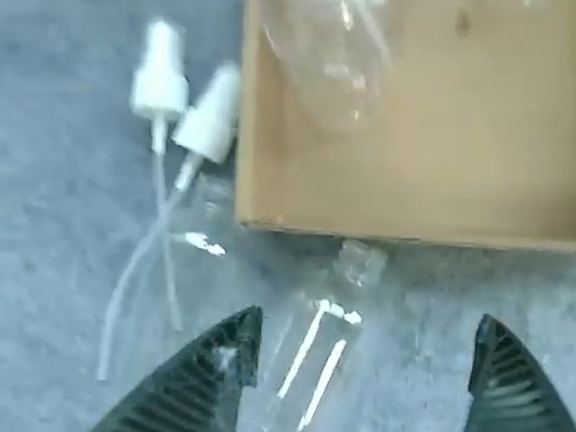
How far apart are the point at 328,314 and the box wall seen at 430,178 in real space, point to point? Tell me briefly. I'd say 0.072 m.
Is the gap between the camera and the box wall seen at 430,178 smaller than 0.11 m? No.
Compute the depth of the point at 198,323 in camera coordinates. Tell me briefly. It's roughly 0.218 m from the lens.
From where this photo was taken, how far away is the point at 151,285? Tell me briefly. Looks like 0.223 m.
